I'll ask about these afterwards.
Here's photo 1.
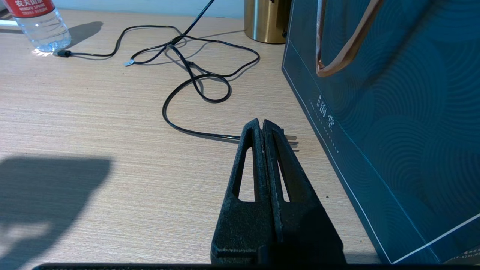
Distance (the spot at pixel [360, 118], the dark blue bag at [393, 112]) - 3.7 centimeters.
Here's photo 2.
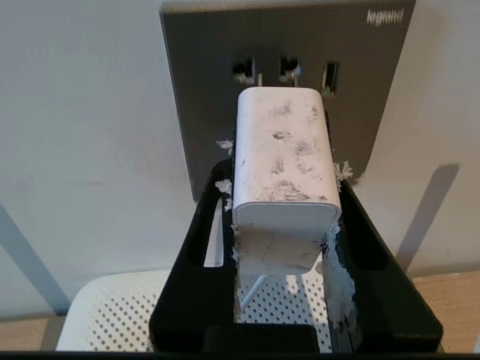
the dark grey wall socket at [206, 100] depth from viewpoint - 12.1 centimeters.
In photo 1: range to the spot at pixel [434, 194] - 14.0 centimeters.
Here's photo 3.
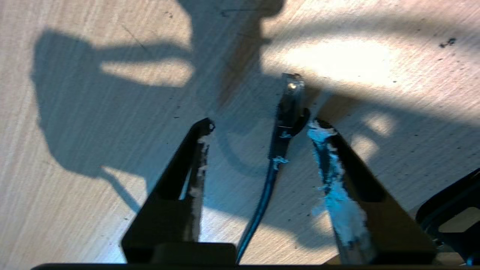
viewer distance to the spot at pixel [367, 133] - 12.2 centimeters.
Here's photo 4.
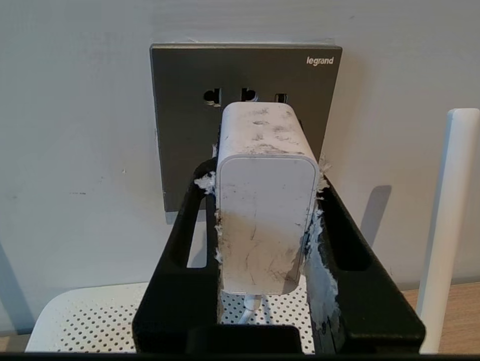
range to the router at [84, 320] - 19.0 centimeters.
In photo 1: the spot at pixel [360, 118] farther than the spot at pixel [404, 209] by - 3.8 centimeters.
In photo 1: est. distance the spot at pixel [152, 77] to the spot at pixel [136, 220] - 23.3 centimeters.
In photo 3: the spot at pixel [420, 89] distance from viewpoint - 10.7 centimeters.
